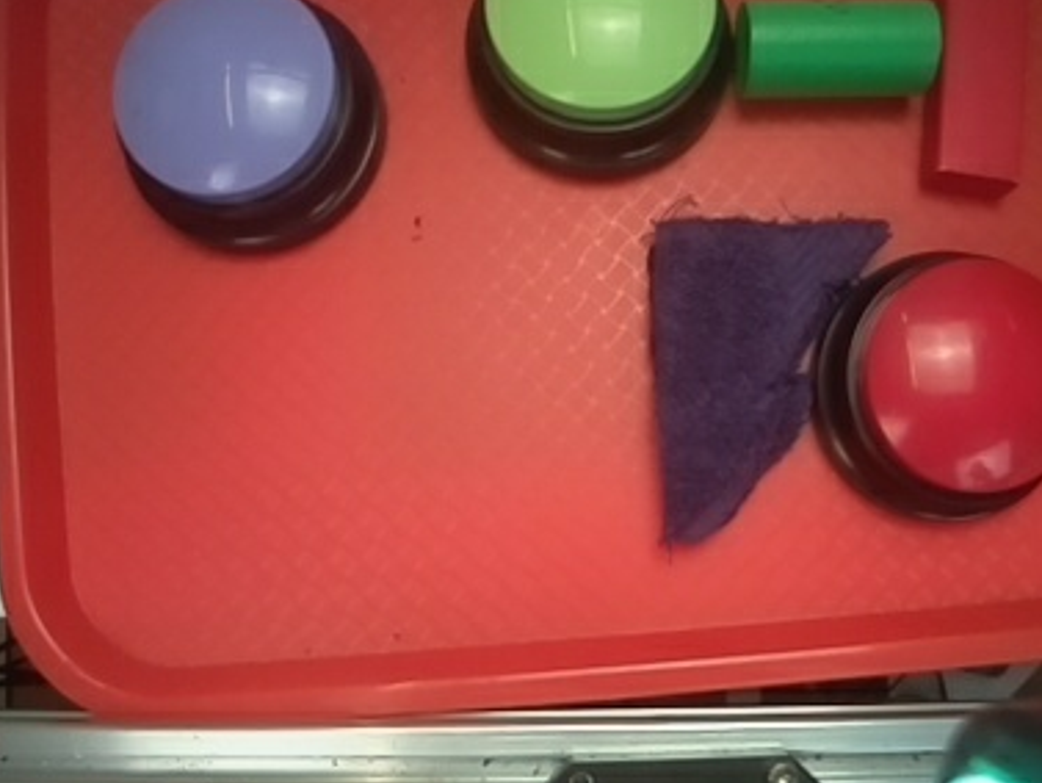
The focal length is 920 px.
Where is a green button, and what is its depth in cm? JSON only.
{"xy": [598, 15], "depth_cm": 27.6}
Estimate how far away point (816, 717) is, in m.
0.298
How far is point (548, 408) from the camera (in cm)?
30.5
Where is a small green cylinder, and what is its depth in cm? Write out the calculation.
Position in the image: (838, 48)
Opposite edges: (840, 1), (840, 100)
Apparent span = 100 - 1 = 99 px
Actual span ≈ 3.1 cm
Depth = focal length * actual span / apparent span = 920 * 3.1 / 99 = 28.8 cm
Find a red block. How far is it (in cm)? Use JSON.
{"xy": [979, 15], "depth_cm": 29.6}
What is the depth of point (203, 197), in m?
0.287
